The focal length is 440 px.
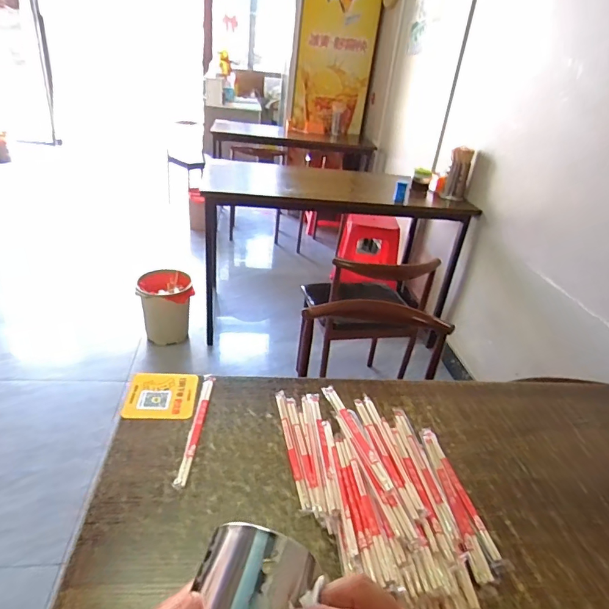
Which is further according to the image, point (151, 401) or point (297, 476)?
point (151, 401)

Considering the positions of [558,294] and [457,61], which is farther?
[457,61]

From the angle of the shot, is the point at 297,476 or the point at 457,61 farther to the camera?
the point at 457,61

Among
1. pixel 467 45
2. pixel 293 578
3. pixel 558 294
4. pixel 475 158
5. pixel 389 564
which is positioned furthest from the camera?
pixel 467 45

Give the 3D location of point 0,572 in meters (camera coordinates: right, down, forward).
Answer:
(-0.793, 0.699, 1.140)

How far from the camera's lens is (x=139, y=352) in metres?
2.08

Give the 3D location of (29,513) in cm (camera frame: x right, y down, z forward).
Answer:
(-81.8, 62.2, 129.8)

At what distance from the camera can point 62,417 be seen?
170.3 centimetres

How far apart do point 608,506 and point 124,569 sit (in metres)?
0.61

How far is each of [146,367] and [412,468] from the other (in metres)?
1.76

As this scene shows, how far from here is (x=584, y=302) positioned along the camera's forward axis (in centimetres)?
132.4

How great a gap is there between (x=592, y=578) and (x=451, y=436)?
22.7 cm

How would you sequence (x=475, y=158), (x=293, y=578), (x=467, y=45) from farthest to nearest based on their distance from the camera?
(x=467, y=45)
(x=475, y=158)
(x=293, y=578)

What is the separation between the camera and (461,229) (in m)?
2.06

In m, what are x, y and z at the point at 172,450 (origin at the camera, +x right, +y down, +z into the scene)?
(-0.177, 0.196, 0.584)

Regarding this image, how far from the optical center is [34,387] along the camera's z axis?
1875mm

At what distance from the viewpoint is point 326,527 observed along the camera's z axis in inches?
19.95

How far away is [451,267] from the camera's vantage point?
216.2 centimetres

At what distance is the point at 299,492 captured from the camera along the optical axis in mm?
549

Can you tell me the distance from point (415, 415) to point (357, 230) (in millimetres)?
2201

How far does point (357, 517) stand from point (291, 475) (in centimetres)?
10.7

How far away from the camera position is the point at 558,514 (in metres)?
0.57

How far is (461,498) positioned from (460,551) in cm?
8.0
